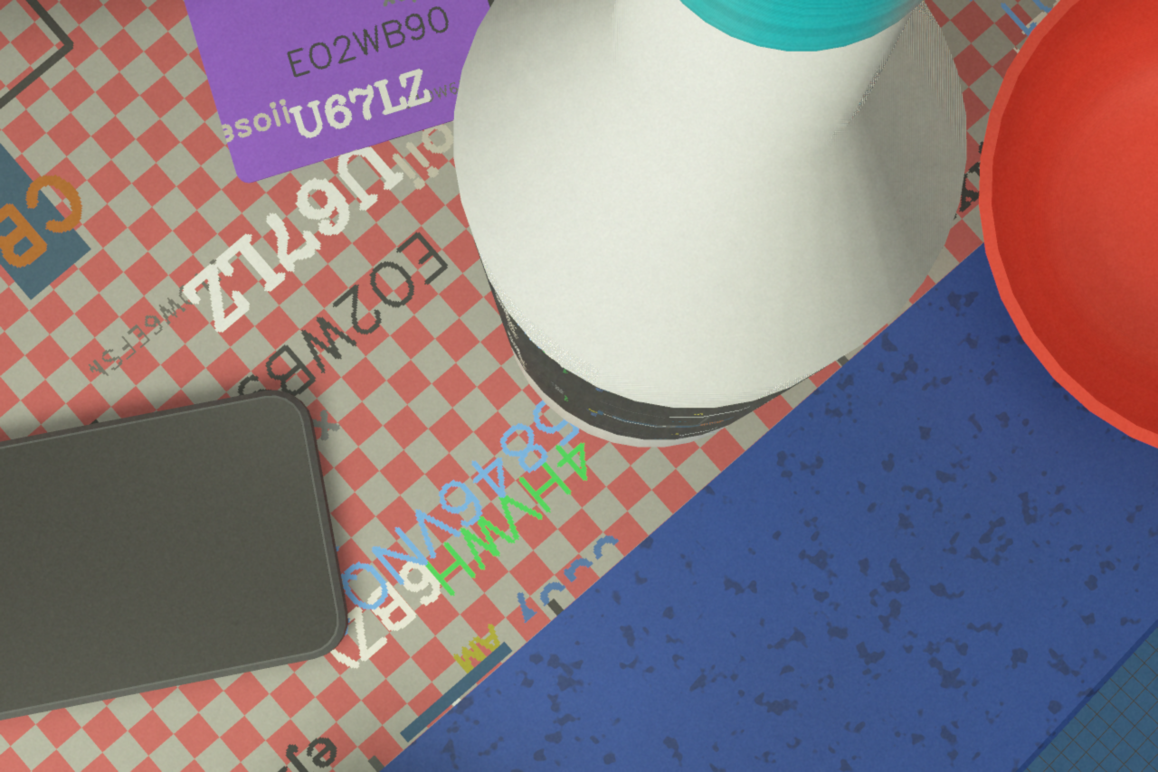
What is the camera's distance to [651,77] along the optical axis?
18.1 centimetres

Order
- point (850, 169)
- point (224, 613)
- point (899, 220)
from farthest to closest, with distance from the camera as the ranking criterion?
1. point (224, 613)
2. point (899, 220)
3. point (850, 169)

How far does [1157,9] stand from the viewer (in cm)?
42.2

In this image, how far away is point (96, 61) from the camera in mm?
440

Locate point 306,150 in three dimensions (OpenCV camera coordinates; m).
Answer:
(-0.070, -0.061, 0.437)

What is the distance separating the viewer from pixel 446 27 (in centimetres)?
44.0

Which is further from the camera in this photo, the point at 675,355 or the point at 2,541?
the point at 2,541

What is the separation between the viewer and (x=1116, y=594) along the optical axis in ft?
1.412

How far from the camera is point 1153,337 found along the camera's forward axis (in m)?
0.431

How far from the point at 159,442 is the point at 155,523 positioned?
0.020 meters

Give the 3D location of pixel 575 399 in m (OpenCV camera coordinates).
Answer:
(-0.001, 0.003, 0.337)

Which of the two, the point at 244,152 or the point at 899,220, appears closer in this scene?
the point at 899,220

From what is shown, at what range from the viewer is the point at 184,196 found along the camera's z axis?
1.434 ft

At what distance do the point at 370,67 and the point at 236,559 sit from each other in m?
0.131

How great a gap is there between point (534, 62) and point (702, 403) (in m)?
0.073

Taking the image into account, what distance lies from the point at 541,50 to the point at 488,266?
44mm

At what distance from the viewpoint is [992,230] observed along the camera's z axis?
39.8cm

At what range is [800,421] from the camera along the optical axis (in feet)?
1.422

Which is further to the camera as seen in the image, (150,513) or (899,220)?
(150,513)

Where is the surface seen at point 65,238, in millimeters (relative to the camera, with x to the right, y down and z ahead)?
(-132, -38, 436)

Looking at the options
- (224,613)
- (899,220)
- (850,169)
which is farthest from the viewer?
(224,613)

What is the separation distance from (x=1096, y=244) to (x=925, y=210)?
0.708 feet

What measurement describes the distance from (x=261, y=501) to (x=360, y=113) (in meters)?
0.103
